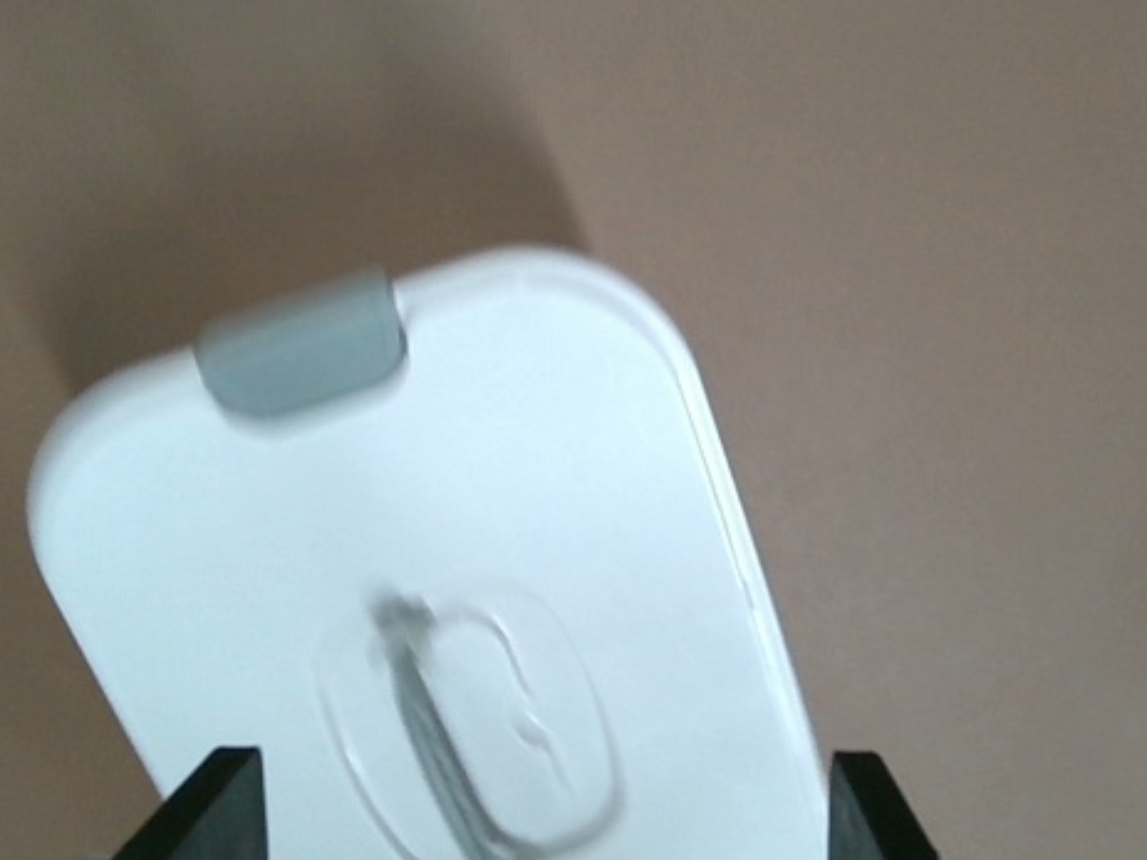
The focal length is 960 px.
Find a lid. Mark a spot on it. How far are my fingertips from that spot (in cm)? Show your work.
Where the fingertips would meet: at (547, 802), depth ≈ 16.4 cm
Lid: at (409, 541), depth ≈ 32.5 cm
Forward = object depth - fingertip depth = 32.5 - 16.4 = 16.1 cm
Right of the fingertips ≈ -5.6 cm
Down from the fingertips ≈ -2.8 cm
Distance = √(forward² + right² + down²) = √(16.1² + (-5.6)² + (-2.8)²) = 17.3 cm
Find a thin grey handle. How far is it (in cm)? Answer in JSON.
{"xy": [405, 620], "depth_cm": 33.5}
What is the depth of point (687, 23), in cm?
42.3
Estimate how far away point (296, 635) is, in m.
0.33
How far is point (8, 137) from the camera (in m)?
0.42
